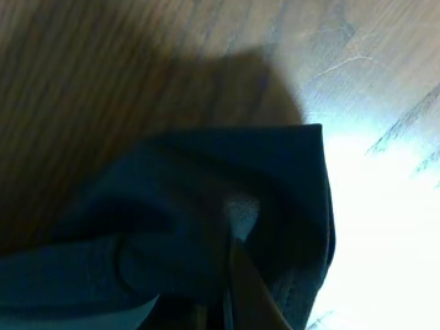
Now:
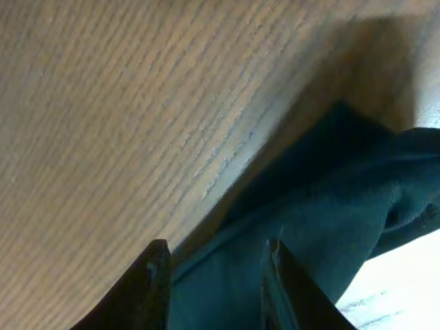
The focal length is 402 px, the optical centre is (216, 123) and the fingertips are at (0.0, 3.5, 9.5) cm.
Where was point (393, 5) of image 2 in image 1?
[241, 19]
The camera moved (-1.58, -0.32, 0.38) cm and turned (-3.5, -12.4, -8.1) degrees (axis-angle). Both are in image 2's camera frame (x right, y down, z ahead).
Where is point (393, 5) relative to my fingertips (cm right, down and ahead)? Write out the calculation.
In image 1: (241, 19)
Lens distortion: small
With the camera's turn undone = (241, 19) rotated by (3.5, 12.4, 8.1) degrees = (349, -1)
Disparity in x = 349 − 393 = -44 px
Pixels from centre = 349 − 216 = 133 px
Depth = (focal length × move right − pixels from centre × move ahead) / disparity = (402 × (-1.58) − 133 × 0.38) / (-44) = (-635.16 − 50.54) / (-44) = -685.7 / (-44) = 15.6 cm
Right of the camera = (x − centre x) × depth / focal length = (393 − 216) × 15.6 / 402 = 6.9 cm
Down from the camera = (y − centre y) × depth / focal length = (5 − 123) × 15.6 / 402 = -4.6 cm
Offset = (right, down, depth) − fingertips = (6.9, -4.6, 15.6) − (0.0, 3.5, 9.5) = (6.9, -8.1, 6.1) cm
Between the fingers? no
